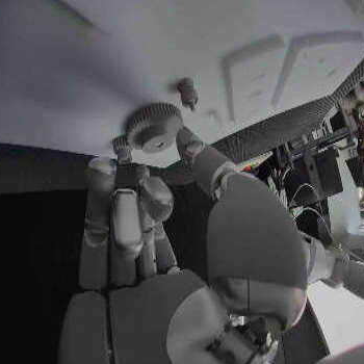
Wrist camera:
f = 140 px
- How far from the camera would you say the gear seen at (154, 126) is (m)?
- Approx. 0.125 m.
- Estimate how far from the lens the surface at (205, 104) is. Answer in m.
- Approx. 0.141 m.
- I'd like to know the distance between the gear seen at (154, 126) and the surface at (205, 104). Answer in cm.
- Approx. 5.9 cm.
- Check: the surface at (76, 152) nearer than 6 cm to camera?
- No.
